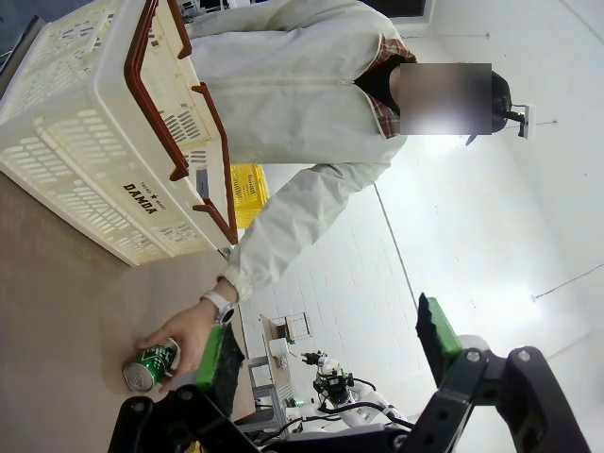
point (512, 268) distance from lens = 4.27 meters
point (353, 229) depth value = 4.90 meters
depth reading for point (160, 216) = 0.45 meters
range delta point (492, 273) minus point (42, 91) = 4.07 meters
